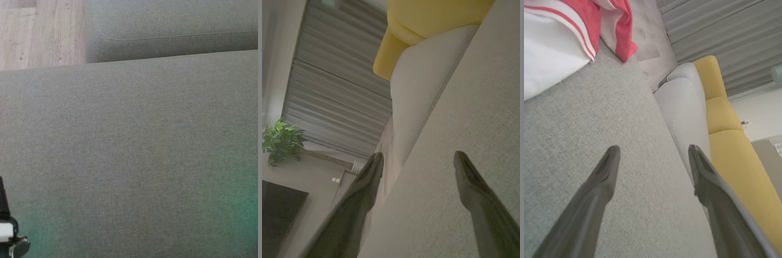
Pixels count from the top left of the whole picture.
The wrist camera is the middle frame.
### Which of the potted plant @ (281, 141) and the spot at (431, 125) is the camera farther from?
The potted plant @ (281, 141) is the more distant one.

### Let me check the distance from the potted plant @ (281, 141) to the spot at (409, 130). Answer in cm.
It comes to 328.1 cm.

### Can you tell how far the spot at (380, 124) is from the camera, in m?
About 4.108 m from the camera.

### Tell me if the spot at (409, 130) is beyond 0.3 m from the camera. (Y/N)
Y

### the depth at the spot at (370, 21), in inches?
It's about 133.3 in away.

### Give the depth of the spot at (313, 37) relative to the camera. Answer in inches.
137.6 in.

